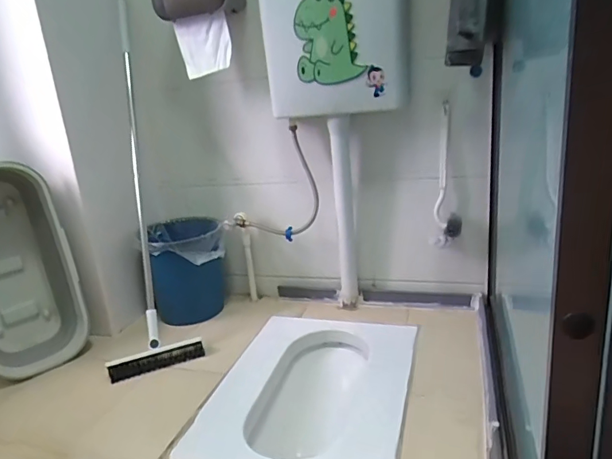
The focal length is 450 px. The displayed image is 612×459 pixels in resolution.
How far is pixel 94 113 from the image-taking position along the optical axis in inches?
45.56

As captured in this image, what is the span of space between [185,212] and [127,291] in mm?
307

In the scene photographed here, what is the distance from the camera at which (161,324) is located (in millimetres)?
1349

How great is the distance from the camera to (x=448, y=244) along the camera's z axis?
120.5 cm

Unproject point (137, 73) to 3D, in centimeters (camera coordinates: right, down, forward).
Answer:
(-47.2, -43.7, 127.2)

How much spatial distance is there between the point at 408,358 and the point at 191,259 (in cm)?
63.7

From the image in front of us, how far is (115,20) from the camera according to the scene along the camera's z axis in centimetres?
117.7

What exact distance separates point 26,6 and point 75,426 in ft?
3.10

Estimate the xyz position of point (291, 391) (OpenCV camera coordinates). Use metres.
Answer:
(-0.035, 0.381, 1.070)

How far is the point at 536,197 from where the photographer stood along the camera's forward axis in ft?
3.92

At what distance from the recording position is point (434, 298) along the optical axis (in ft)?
4.34

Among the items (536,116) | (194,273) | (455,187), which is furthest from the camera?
(194,273)

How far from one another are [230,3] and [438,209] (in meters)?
0.73

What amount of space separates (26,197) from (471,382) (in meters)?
1.18

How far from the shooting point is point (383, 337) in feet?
3.97

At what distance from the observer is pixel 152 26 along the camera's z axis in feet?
3.81

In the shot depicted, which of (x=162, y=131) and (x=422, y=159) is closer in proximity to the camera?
(x=422, y=159)

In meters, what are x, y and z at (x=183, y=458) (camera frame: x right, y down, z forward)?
(-0.228, 0.426, 0.847)

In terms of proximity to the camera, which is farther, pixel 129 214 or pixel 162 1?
pixel 129 214

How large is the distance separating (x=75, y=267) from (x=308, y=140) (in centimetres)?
74.0

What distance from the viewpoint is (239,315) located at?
1404 mm

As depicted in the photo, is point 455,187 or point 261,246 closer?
point 455,187

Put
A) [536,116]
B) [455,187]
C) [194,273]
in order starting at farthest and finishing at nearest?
[194,273], [455,187], [536,116]
